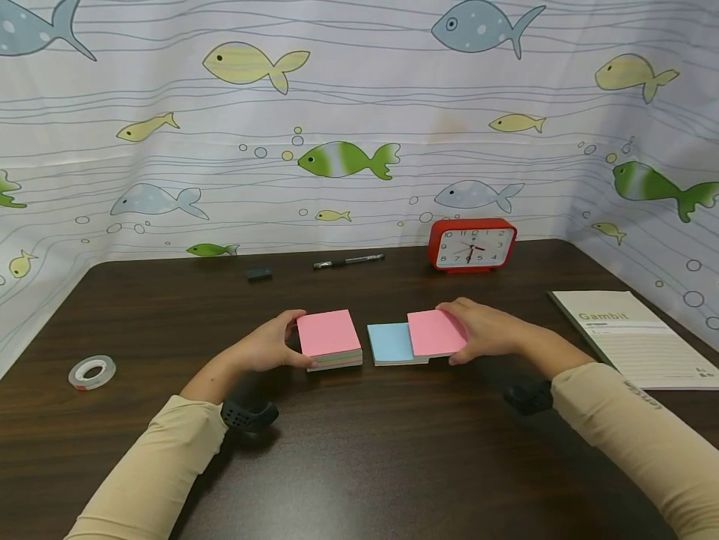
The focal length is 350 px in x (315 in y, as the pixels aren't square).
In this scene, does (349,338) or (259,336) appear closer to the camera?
(259,336)

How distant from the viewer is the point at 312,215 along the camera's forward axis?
66.3 cm

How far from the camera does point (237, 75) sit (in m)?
0.471

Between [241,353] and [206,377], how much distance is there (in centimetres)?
4.4

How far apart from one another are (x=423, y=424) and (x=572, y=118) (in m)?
0.600

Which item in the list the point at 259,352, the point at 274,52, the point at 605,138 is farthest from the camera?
the point at 605,138

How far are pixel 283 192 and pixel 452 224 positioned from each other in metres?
0.311

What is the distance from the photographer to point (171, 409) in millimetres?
326

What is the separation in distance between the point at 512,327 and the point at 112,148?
0.607 meters

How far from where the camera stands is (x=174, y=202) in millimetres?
581

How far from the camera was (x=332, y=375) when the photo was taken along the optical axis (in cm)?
47.3

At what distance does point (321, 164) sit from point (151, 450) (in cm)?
49.2

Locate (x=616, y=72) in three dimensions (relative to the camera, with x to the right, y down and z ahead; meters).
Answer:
(0.402, -0.345, 0.580)

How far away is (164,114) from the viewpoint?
1.614ft

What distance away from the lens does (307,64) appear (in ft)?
1.564

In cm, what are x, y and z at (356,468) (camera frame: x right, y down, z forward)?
(-0.3, 23.3, 36.9)

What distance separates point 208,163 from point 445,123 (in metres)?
0.395

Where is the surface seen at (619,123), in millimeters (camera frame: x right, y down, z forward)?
(447, -280, 637)

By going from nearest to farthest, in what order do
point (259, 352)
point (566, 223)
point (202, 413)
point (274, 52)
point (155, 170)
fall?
point (202, 413) < point (259, 352) < point (274, 52) < point (155, 170) < point (566, 223)

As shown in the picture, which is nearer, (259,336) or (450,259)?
(259,336)

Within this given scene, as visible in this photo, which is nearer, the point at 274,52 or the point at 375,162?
the point at 274,52

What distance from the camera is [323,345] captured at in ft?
1.466

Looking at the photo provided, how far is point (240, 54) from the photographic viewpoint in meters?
0.458
